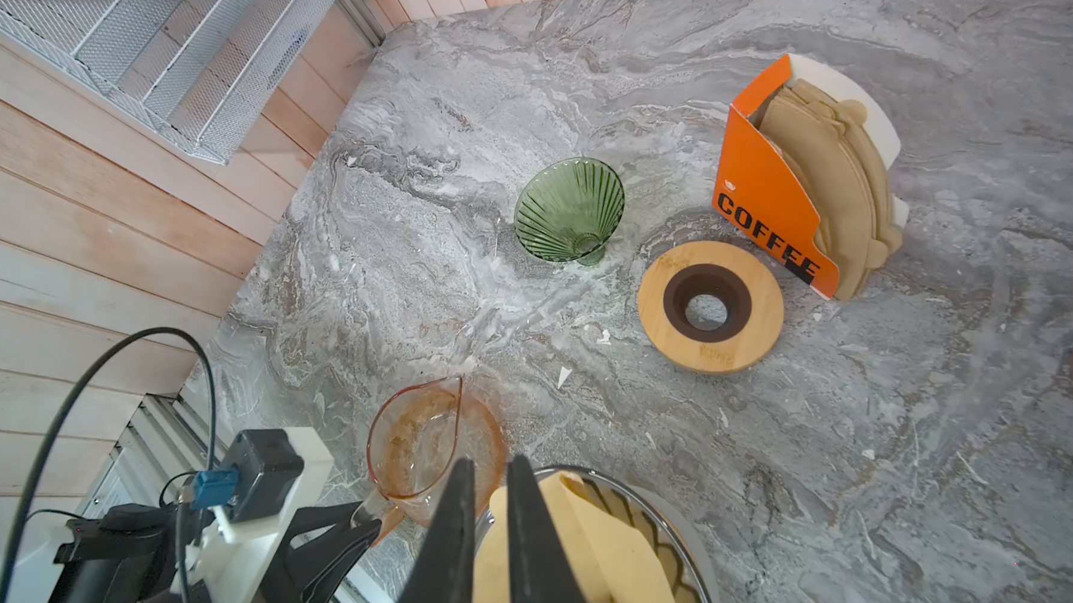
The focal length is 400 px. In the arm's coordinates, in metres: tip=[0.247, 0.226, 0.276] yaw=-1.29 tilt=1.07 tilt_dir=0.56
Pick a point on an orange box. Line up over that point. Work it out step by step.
Orange box: pixel (761, 199)
Going straight down, the gripper lands at: (484, 479)
Error right in the image ≈ 0.125 m
Error up in the image ≈ 0.173 m
Image right, in the arm's axes = (cos(yaw), sin(yaw)) = (cos(-1.29), sin(-1.29)) = (0.277, -0.961)
Image up, in the arm's axes = (-sin(yaw), cos(yaw)) = (0.961, 0.277)
Move = error right × image right + error up × image up = 0.125 × (0.277, -0.961) + 0.173 × (0.961, 0.277) = (0.201, -0.072) m
Goal = tip + move = (0.247, 0.226) + (0.201, -0.072) = (0.448, 0.154) m
Length of the move = √(0.201² + (-0.072)²) = 0.214 m
Lined up to begin with (within 0.02 m)? 0.214 ≥ 0.02, so no
